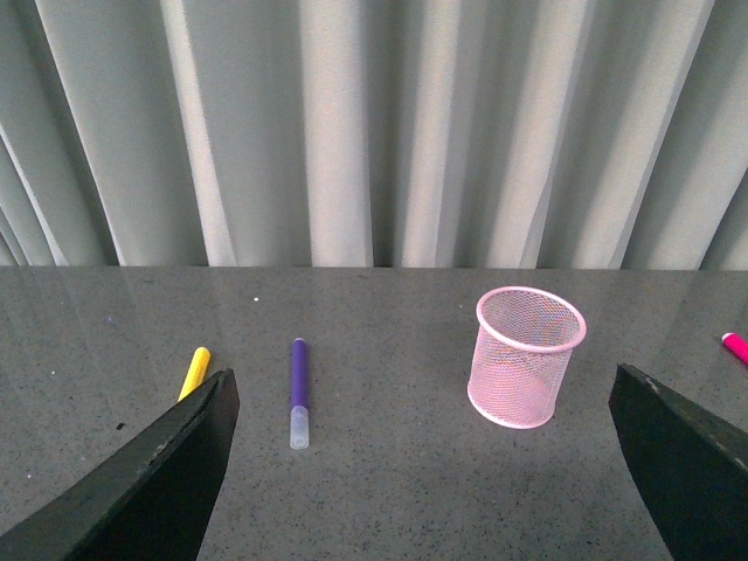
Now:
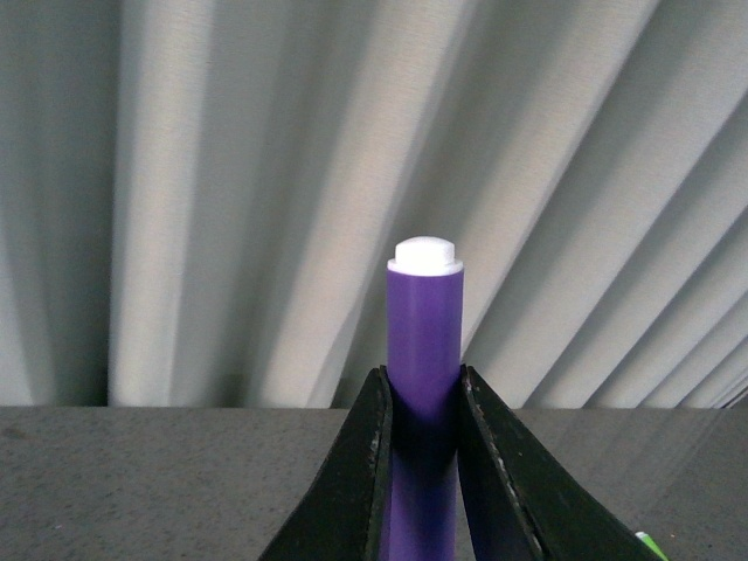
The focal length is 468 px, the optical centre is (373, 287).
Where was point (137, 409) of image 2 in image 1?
[417, 268]
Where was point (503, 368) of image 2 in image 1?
[670, 231]
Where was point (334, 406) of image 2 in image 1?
[539, 265]
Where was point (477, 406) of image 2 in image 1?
on the gripper
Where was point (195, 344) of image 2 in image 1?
[449, 222]
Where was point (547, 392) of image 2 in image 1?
[717, 251]
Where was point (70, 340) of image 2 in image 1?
[378, 231]
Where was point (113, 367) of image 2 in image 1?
[403, 243]
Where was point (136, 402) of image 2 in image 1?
[416, 264]
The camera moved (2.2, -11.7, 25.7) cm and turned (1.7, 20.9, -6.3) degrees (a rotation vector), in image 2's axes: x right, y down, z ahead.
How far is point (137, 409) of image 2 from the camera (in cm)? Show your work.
In image 1: (417, 268)
Lens distortion: small
Without the rotation = (417, 268) rotated by (-1.7, -20.9, 6.3) degrees = (244, 277)
Shift in y = 277 - 409 = -132 px
Pixels from centre = 277 - 287 = -10 px
Depth = (focal length · move down - pixels from centre · move ahead) / shift = (468 · (-11.7) - (-10) · 25.7) / (-132) = (-5475.6 - (-257)) / (-132) = -5218.6 / (-132) = 39.5 cm
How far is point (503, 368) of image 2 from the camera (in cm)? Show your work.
In image 1: (670, 231)
Lens distortion: small
Without the rotation = (670, 231) rotated by (-1.7, -20.9, 6.3) degrees = (471, 272)
Shift in y = 272 - 368 = -96 px
Pixels from centre = 272 - 287 = -15 px
Depth = (focal length · move down - pixels from centre · move ahead) / shift = (468 · (-11.7) - (-15) · 25.7) / (-96) = (-5475.6 - (-385.5)) / (-96) = -5090.1 / (-96) = 53.0 cm
